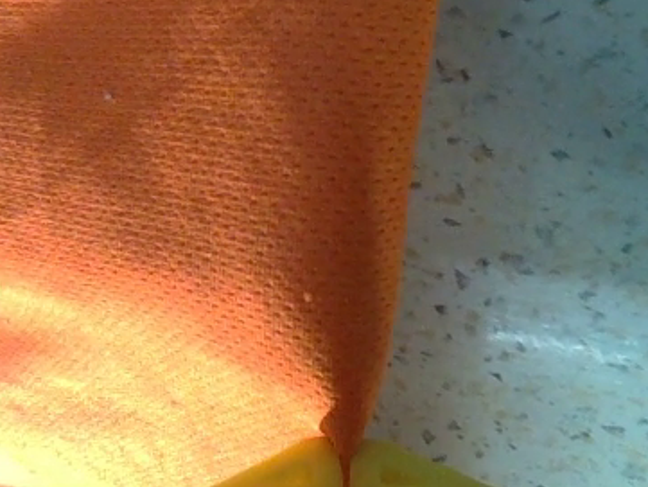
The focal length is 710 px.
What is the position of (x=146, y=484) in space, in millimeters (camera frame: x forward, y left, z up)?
(155, 39, -52)

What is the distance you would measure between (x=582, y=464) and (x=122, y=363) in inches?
3.47

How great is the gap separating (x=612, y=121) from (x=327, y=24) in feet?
0.14

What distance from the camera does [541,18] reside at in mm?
98

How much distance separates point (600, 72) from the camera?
0.321ft

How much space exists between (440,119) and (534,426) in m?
0.06

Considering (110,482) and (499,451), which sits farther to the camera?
(110,482)

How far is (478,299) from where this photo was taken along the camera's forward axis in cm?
11.9

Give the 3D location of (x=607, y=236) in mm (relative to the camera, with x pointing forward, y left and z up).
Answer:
(107, -43, 1)

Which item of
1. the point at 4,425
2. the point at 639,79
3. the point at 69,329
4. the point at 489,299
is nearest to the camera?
the point at 639,79

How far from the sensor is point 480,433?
0.13 m

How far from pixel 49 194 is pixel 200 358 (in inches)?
1.61

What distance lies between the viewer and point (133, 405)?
0.14 meters

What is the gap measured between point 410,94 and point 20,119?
0.246ft

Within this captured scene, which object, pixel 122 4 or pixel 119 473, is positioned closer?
pixel 122 4

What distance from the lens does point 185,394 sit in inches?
5.32

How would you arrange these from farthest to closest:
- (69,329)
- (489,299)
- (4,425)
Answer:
(4,425) > (69,329) > (489,299)

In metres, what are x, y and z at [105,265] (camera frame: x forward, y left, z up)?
(0.129, 0.040, -0.004)

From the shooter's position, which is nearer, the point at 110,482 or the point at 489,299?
the point at 489,299

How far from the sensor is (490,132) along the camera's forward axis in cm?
10.7

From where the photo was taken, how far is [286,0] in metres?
0.10

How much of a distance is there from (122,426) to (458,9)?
4.20 inches

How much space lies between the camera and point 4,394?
164 millimetres
